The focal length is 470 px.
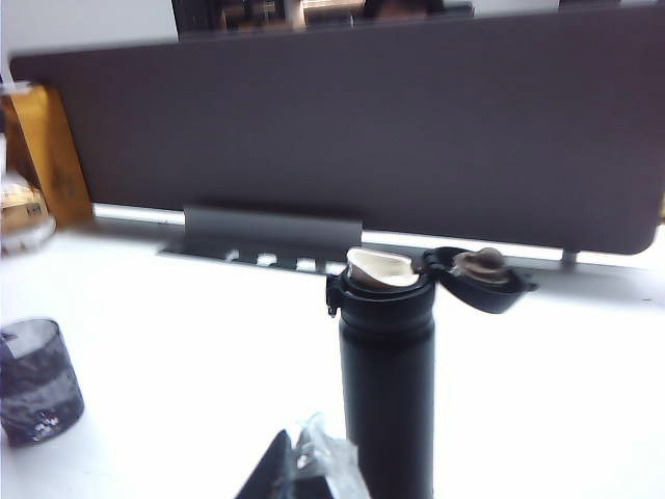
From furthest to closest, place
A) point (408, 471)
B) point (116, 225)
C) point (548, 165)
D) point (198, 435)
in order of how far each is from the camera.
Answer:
point (116, 225) → point (548, 165) → point (198, 435) → point (408, 471)

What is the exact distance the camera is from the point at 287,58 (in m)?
0.729

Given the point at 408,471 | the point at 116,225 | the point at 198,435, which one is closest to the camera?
the point at 408,471

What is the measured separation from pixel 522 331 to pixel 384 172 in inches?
12.52

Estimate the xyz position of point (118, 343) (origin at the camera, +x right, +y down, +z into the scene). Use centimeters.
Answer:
(-27.9, 12.2, 60.5)

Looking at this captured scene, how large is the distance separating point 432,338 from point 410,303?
0.039 meters

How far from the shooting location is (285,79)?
0.745m

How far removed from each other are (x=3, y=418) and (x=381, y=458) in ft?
1.211

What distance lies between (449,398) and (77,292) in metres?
0.587

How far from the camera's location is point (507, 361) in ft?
1.708

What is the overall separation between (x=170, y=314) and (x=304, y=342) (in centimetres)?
20.9

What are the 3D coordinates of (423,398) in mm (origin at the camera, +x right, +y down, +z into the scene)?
(55, 98, 307)

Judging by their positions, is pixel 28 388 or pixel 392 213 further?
pixel 392 213

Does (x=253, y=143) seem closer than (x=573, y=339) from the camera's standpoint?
No

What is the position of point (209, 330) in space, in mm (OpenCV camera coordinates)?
(-168, 107, 616)

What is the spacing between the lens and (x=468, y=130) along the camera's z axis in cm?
66.9

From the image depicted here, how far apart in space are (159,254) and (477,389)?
604 millimetres

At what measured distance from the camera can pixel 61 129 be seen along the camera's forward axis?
0.968 m

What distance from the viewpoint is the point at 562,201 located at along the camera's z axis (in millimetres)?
662

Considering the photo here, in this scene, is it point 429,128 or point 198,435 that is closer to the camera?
point 198,435

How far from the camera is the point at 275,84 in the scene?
2.473ft

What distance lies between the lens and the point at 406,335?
0.282m

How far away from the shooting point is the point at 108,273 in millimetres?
791
